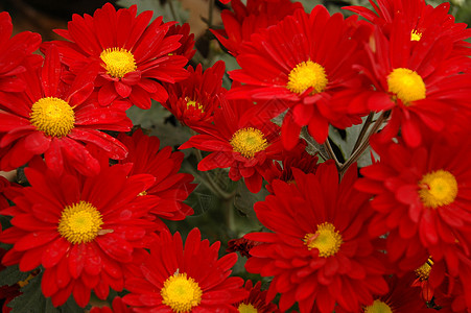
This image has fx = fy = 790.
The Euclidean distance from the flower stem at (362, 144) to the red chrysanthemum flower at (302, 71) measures 0.046 m.
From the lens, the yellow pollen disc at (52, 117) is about 0.343 m away.
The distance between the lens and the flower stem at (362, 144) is 0.356 m.
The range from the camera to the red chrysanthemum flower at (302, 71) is 0.339 m.
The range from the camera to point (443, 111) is 0.301 m.
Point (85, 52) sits 0.380 m from the camera.
